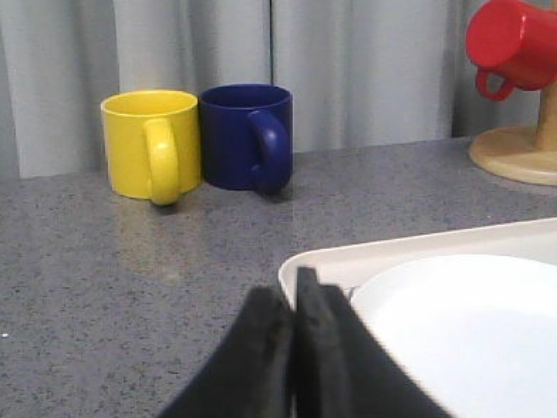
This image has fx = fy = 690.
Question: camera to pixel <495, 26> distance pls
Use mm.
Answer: 601 mm.

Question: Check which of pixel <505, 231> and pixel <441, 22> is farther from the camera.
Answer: Pixel <441, 22>.

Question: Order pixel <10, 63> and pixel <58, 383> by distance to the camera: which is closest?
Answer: Pixel <58, 383>.

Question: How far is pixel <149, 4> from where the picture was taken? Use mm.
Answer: 656 mm.

